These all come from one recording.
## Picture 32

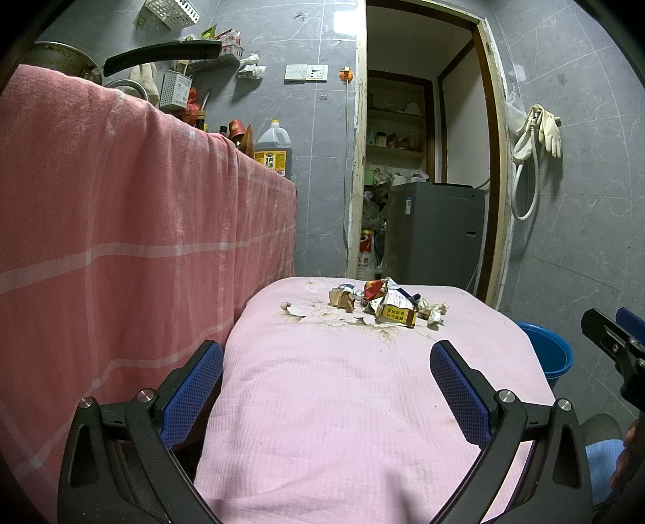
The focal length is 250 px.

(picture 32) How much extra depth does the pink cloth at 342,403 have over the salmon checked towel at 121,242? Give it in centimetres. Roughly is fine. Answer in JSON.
{"estimate_cm": 7}

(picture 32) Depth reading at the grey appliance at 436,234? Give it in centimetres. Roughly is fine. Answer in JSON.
{"estimate_cm": 127}

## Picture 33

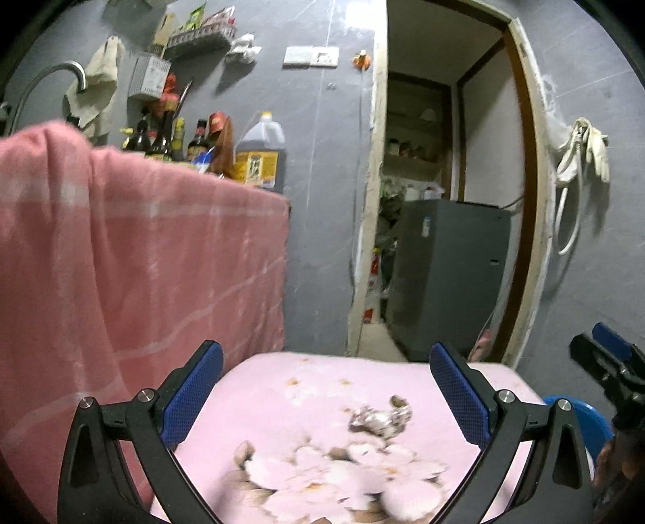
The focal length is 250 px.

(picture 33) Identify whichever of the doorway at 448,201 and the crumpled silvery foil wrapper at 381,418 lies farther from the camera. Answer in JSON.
{"estimate": "doorway"}

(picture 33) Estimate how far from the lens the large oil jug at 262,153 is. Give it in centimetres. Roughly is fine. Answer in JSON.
{"estimate_cm": 57}

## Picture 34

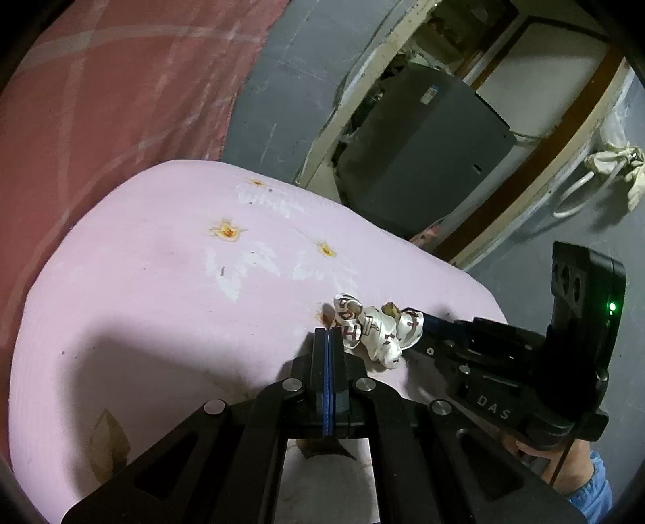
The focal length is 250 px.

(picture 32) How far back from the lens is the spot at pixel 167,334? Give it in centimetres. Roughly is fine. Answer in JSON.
{"estimate_cm": 18}

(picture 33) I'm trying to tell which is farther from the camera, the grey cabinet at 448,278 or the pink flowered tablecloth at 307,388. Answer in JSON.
{"estimate": "grey cabinet"}

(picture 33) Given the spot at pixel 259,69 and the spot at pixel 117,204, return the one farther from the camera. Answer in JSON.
{"estimate": "spot at pixel 259,69"}

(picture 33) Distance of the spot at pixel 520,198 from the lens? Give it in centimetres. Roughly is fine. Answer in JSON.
{"estimate_cm": 96}

